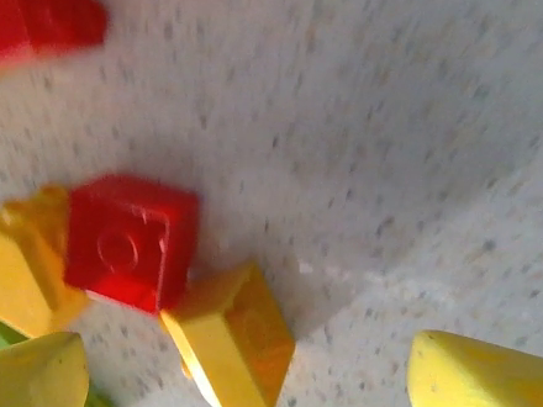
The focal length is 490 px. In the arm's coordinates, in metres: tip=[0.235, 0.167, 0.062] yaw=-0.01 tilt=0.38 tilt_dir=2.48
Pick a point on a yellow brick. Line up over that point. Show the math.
Yellow brick: pixel (231, 338)
Where the gripper would land: (299, 253)
Error right in the image: about -0.012 m
Error up in the image: about -0.013 m
Image right, in the arm's axes = (cos(yaw), sin(yaw)) = (cos(-0.01), sin(-0.01)) = (1.000, -0.010)
Image up, in the arm's axes = (-sin(yaw), cos(yaw)) = (0.010, 1.000)
Move = error right * image right + error up * image up = -0.012 * (1.000, -0.010) + (-0.013) * (0.010, 1.000) = (-0.012, -0.013) m
Target = tip + move = (0.235, 0.167) + (-0.012, -0.013) = (0.223, 0.154) m
Length of the move = sqrt((-0.012)^2 + (-0.013)^2) = 0.018 m
Lined up before the move (within 0.02 m)? 0.018 < 0.02, so yes
